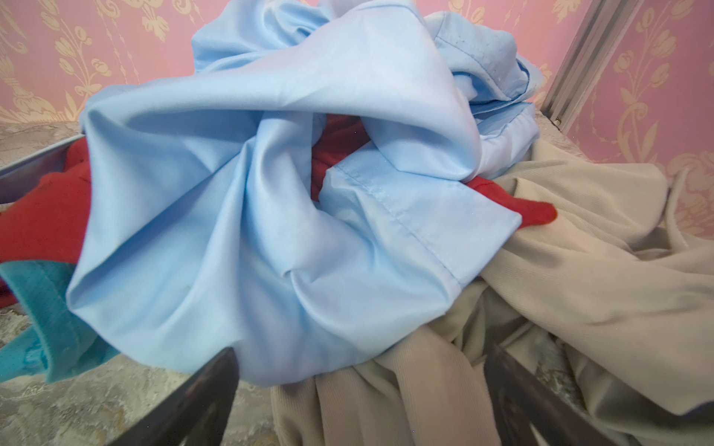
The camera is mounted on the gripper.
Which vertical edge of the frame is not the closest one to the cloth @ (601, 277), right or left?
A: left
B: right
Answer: A
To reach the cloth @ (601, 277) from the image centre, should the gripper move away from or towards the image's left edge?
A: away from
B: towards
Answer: A
